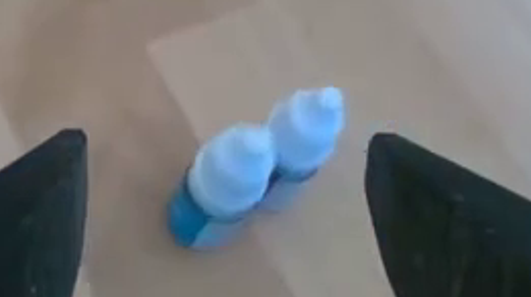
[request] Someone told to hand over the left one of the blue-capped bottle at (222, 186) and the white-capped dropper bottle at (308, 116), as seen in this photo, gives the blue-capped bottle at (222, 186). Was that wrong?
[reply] No
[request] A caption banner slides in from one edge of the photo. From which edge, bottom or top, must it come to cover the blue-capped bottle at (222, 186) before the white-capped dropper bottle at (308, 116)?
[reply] Bottom
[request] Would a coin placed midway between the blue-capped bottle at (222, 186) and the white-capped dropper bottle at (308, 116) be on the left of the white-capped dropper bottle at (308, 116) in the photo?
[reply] Yes
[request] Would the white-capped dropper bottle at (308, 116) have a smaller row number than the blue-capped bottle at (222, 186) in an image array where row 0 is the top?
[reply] Yes
